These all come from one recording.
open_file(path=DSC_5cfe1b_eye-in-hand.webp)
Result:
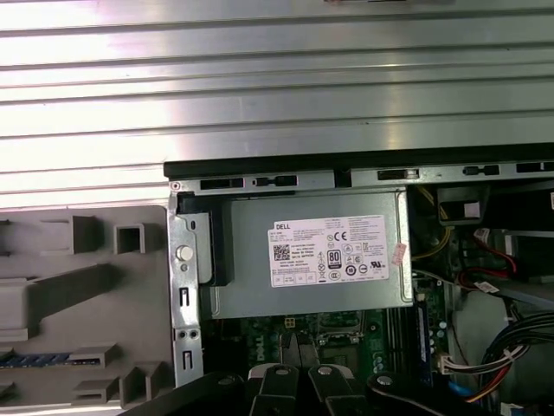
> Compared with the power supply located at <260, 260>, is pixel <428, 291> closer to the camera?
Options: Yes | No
No
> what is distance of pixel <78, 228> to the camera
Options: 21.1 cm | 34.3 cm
34.3 cm
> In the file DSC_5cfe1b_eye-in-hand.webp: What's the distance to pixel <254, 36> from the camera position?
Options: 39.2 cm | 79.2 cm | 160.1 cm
39.2 cm
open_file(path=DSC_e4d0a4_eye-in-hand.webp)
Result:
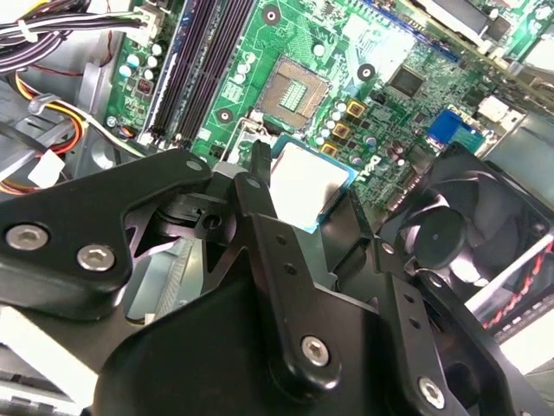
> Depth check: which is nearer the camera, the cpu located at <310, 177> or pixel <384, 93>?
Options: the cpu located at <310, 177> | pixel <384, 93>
the cpu located at <310, 177>
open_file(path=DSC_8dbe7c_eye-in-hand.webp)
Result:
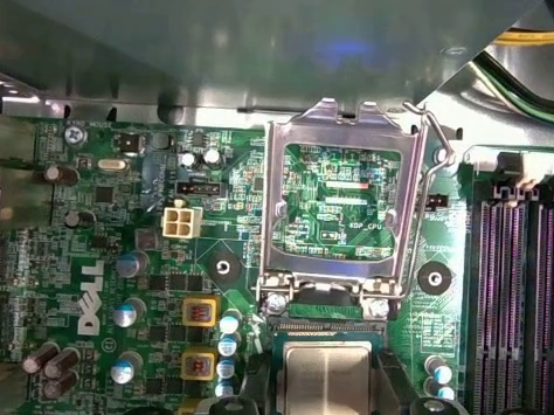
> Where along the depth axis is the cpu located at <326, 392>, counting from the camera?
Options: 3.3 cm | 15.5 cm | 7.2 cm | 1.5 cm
15.5 cm
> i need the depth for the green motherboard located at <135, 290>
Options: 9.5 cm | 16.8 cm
16.8 cm
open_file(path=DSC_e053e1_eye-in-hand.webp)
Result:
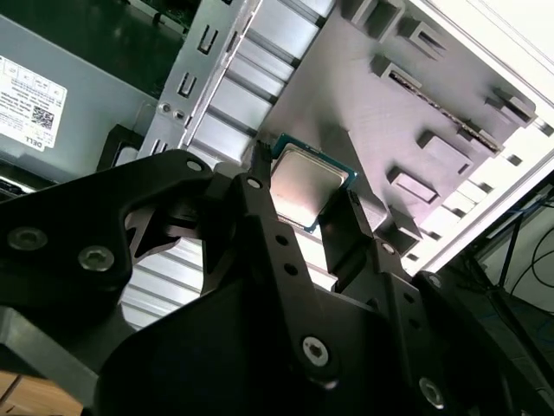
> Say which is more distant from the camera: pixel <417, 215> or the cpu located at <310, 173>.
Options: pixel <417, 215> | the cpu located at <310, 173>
pixel <417, 215>
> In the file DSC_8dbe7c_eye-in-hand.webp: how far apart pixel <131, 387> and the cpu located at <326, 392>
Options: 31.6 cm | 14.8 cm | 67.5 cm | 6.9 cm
6.9 cm
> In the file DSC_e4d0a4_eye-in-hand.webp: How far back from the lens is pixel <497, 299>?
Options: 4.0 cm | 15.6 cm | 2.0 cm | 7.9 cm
15.6 cm
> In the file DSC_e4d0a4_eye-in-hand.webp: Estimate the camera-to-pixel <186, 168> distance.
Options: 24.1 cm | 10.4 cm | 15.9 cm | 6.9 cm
10.4 cm
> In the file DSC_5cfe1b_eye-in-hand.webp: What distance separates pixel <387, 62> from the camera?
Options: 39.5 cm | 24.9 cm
39.5 cm
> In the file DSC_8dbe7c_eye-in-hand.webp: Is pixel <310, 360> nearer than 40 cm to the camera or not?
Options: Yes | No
Yes
